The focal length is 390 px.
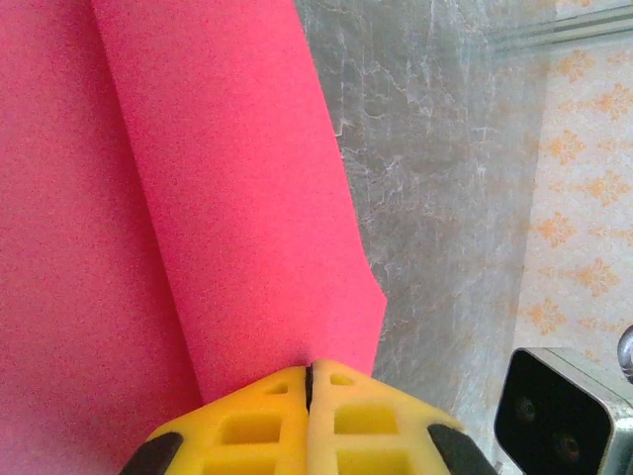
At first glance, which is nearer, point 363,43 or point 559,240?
point 363,43

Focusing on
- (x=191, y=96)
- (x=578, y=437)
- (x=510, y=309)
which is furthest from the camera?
(x=510, y=309)

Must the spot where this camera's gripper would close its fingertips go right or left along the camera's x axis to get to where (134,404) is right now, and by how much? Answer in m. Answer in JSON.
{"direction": "left", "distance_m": 0.038}

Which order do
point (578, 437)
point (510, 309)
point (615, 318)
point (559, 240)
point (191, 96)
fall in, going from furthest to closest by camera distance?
point (559, 240) > point (615, 318) > point (510, 309) > point (578, 437) > point (191, 96)

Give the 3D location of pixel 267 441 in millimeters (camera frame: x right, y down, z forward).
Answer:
(-8, 36, 69)

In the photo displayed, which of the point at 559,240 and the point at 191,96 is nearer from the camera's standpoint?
the point at 191,96

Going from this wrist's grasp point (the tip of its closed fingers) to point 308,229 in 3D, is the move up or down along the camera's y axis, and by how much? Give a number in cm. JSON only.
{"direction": "up", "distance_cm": 3.7}

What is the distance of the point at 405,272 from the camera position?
0.20 m

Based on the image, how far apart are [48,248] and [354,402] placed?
59 mm

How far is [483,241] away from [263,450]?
318 mm

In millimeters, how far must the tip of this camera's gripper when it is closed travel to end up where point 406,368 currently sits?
133

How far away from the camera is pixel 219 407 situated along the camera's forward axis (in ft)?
0.23

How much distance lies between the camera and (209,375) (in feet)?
0.26

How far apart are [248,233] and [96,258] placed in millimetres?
28

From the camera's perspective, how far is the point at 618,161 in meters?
0.60

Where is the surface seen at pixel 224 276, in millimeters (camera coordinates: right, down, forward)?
(-17, 7, 76)

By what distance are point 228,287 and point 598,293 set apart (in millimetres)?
680

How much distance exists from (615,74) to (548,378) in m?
0.71

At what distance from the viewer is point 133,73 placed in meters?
0.07

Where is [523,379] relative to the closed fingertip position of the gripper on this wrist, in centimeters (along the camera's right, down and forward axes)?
(7.7, 1.7, 4.8)

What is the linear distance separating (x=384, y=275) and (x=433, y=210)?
0.07 m

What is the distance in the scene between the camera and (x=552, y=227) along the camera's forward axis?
0.63m

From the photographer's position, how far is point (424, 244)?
21.4 centimetres

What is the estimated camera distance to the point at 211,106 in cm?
7.0

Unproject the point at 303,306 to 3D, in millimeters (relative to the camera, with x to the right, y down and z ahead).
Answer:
(-2, 16, 91)

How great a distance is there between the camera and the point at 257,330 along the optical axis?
3.21 inches
